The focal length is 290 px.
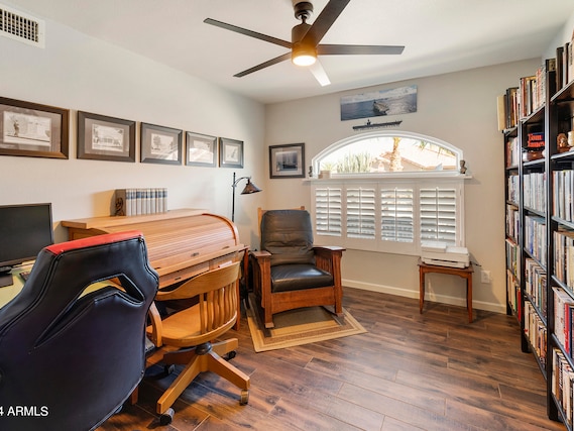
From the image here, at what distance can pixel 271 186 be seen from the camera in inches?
168

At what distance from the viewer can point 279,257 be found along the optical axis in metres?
3.22

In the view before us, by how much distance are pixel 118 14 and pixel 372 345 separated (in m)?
3.15

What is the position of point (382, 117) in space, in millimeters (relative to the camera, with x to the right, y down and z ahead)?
(1162, -1182, 3403)

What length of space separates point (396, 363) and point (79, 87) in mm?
3212

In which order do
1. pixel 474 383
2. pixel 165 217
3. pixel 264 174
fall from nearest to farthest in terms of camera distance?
pixel 474 383 < pixel 165 217 < pixel 264 174

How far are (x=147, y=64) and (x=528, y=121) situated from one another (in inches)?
127

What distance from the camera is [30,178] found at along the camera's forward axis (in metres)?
2.05

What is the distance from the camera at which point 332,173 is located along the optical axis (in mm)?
3827

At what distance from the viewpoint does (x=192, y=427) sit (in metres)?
1.62

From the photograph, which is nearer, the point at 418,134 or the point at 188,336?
the point at 188,336

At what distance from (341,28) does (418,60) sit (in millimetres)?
998

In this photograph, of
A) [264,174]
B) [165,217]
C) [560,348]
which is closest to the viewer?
[560,348]

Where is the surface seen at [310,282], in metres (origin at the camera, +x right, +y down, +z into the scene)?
(0.23, 0.64, 2.74)

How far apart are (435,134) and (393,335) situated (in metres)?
2.19

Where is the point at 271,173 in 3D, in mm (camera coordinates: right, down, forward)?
(-217, -626, 4236)

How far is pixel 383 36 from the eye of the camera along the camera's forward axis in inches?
90.3

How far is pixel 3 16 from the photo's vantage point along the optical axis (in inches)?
74.6

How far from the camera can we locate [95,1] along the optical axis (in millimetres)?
1899

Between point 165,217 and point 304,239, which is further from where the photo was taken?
point 304,239

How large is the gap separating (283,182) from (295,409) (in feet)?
9.68

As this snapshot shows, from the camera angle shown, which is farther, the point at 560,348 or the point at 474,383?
the point at 474,383

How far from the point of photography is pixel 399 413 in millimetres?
1643
